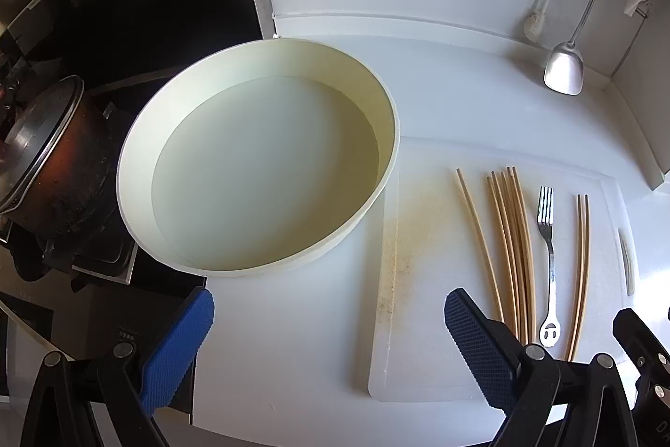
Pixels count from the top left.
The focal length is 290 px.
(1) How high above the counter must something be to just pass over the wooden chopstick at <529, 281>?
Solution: The top of the wooden chopstick at <529, 281> is 2.0 cm above the counter.
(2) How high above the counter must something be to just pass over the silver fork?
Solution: The top of the silver fork is 2.4 cm above the counter.
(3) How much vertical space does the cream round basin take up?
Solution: As it sits, the cream round basin is 7.2 cm tall.
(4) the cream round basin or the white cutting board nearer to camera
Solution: Between the cream round basin and the white cutting board, the one closer to the camera is the white cutting board.
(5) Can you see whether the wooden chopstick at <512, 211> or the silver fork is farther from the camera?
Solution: Of the two, the wooden chopstick at <512, 211> and the silver fork, the farther is the wooden chopstick.
